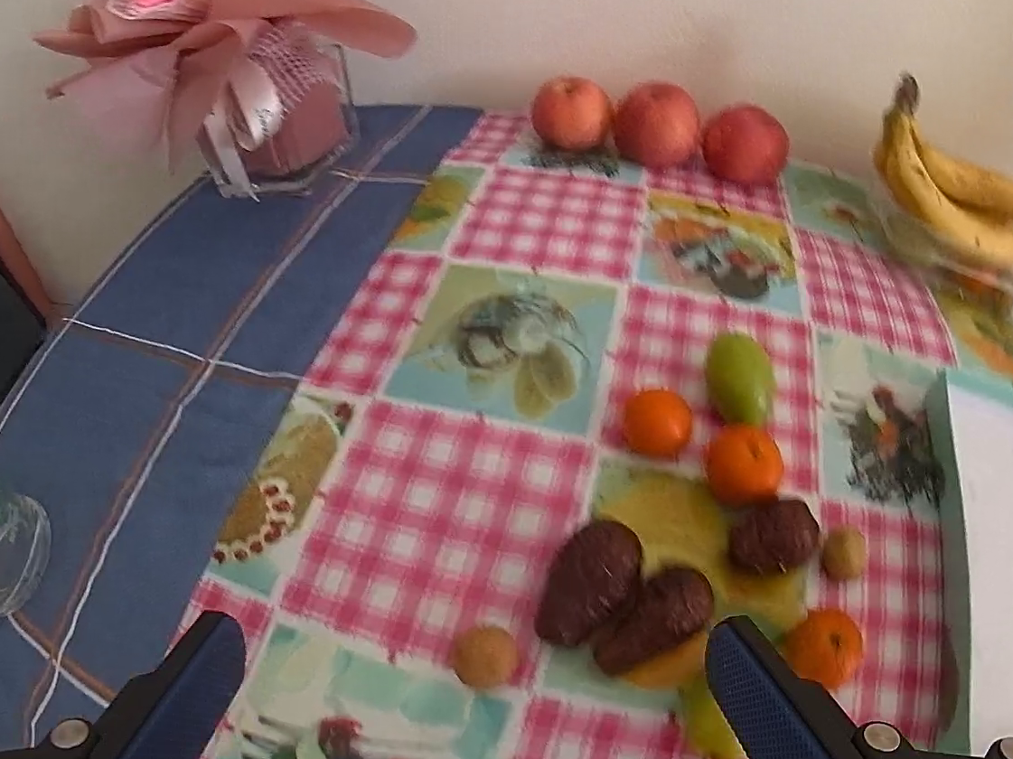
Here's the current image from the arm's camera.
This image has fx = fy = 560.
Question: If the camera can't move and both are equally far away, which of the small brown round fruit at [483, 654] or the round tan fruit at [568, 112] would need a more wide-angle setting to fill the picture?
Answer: The round tan fruit

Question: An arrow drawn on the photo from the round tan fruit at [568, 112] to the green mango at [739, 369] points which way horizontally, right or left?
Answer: Right

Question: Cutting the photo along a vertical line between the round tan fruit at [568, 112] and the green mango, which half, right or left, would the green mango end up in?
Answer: Right

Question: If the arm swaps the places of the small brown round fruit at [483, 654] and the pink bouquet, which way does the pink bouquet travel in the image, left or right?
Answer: Right

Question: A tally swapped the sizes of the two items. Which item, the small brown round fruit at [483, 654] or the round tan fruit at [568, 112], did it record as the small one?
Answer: The round tan fruit

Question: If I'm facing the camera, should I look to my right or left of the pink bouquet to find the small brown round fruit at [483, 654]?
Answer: Left

